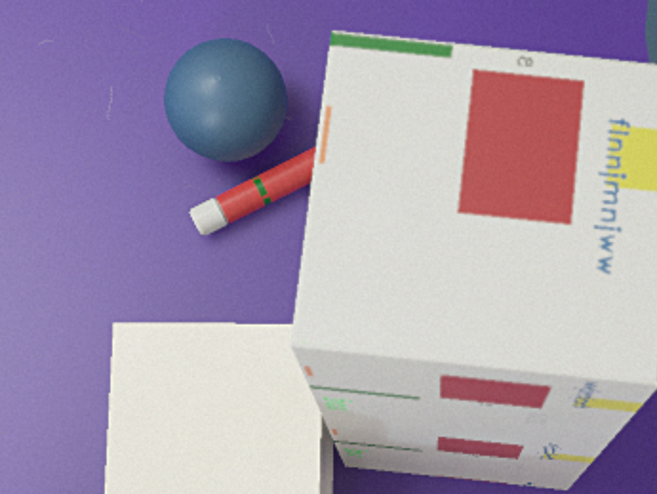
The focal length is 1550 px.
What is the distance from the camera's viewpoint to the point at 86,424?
0.51 metres

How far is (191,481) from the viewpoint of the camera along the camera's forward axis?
43.9cm

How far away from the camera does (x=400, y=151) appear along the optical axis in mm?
308

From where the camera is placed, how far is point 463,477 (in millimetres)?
489

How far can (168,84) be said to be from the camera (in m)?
0.50

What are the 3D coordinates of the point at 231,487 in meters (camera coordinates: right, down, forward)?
(-0.027, 0.068, 0.437)

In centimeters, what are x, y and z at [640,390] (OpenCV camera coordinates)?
(6.2, 2.8, 30.1)

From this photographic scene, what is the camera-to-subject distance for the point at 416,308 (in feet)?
0.98

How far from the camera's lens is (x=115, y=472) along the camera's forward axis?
44.1 centimetres

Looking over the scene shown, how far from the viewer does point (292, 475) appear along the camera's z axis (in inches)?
17.21

